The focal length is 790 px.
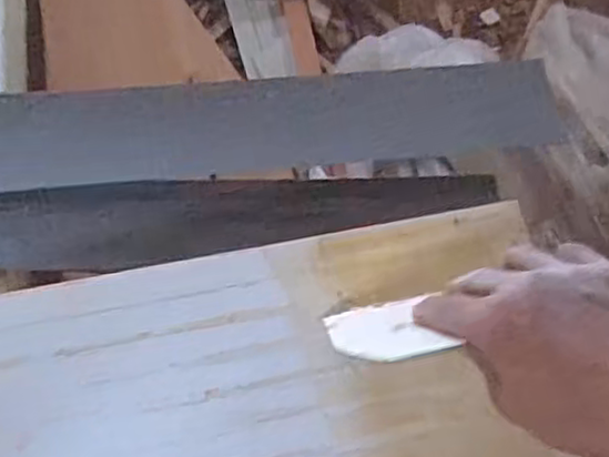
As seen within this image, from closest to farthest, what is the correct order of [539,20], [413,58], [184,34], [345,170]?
[345,170] → [184,34] → [413,58] → [539,20]

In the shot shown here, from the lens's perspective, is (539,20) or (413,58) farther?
(539,20)

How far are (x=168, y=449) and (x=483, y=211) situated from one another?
26.8 cm

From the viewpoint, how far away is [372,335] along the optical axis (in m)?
0.457

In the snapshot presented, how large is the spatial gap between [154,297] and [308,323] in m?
0.108

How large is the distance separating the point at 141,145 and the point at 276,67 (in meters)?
0.931

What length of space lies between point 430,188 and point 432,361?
25.9 cm

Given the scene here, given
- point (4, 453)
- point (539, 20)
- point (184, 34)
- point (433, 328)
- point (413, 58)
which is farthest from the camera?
point (539, 20)

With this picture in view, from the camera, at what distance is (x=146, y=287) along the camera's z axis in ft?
1.777

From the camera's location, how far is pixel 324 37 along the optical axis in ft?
5.289

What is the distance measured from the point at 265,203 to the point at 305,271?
19.3 centimetres

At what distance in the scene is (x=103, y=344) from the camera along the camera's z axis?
52.5 centimetres

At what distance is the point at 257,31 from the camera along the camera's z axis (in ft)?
5.326

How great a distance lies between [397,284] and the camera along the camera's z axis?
53.9 centimetres

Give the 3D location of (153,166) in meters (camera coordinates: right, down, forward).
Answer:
(-0.134, -0.054, 0.709)

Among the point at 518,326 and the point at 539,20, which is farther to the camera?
the point at 539,20

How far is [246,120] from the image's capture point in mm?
734

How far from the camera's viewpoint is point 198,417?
0.503 m

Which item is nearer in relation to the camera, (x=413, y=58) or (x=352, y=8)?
(x=413, y=58)

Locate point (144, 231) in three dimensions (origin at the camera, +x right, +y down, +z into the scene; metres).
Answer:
(-0.140, 0.004, 0.698)

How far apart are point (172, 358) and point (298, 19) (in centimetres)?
122.3

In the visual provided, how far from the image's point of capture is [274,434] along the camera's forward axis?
49.5cm

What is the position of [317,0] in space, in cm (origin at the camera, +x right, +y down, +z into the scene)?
(2.9, -46.2, 163.6)
